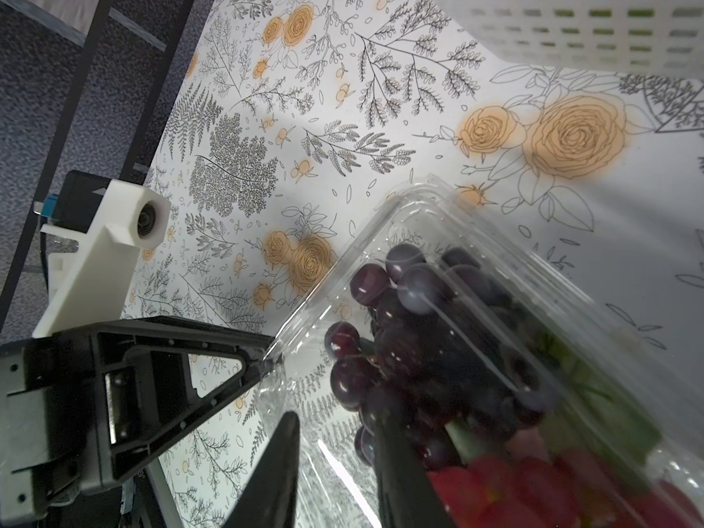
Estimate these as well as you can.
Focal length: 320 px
claw tip to the white perforated plastic basket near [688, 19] distance: 15.7 cm.
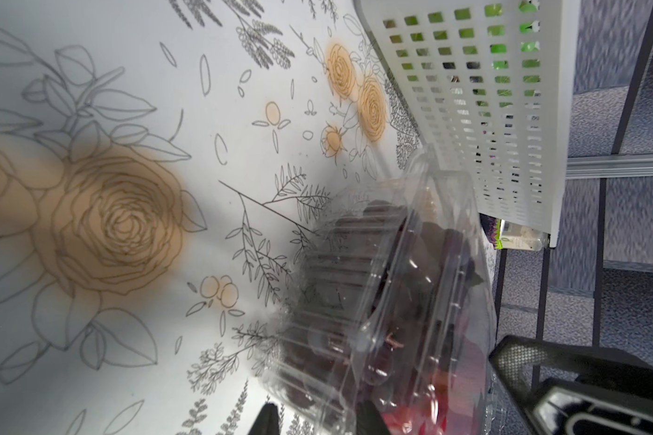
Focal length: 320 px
claw tip to the white perforated plastic basket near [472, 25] distance: 17.6 cm.
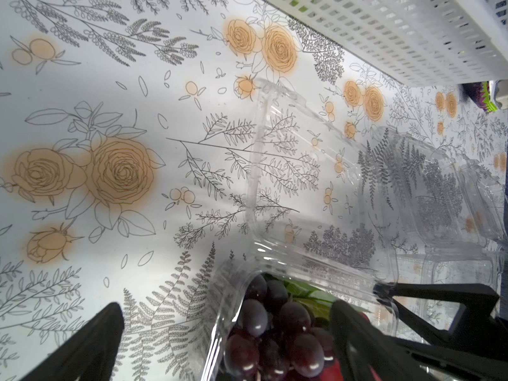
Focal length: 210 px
claw tip to the white perforated plastic basket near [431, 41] distance: 26.0 cm.
